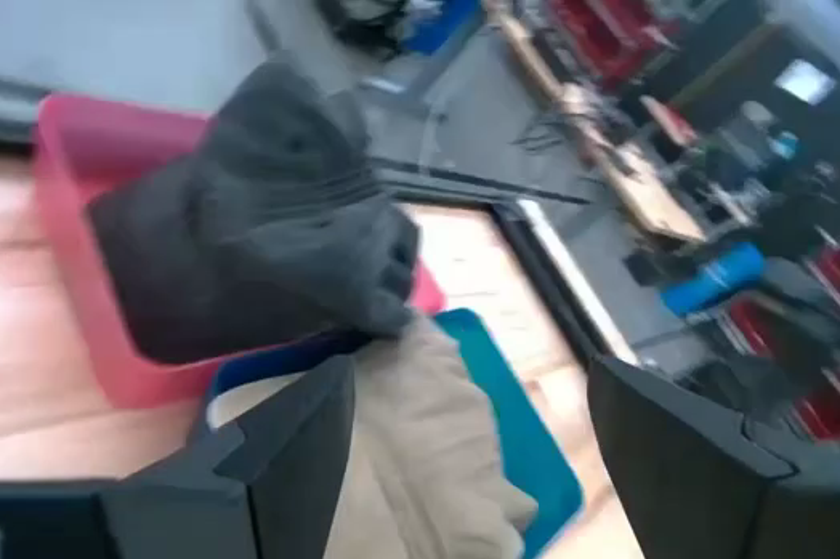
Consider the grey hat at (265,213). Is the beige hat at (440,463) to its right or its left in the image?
right
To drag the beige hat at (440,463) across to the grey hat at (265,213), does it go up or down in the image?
up
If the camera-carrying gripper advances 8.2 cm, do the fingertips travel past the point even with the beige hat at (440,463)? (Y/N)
N
